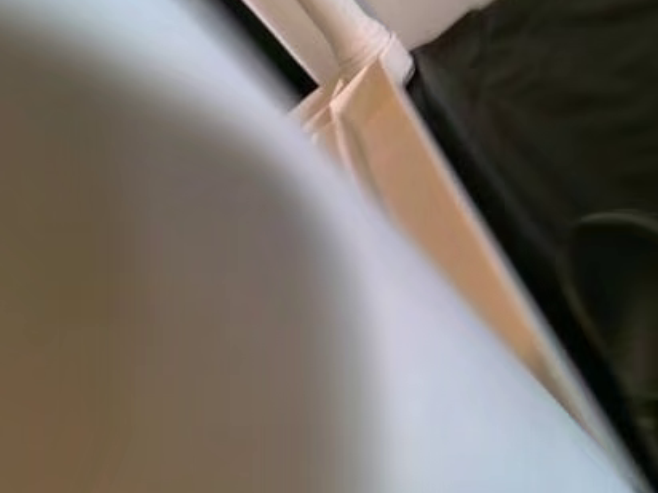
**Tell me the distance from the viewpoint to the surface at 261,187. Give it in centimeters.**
Around 8 centimeters

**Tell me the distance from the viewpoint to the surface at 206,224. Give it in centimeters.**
Around 8 centimeters

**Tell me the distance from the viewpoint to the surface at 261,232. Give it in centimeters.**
Around 8 centimeters

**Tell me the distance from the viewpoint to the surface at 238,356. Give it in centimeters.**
Around 8 centimeters

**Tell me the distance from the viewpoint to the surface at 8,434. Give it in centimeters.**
Around 7 centimeters

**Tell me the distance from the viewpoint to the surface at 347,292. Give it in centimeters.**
Around 9 centimeters

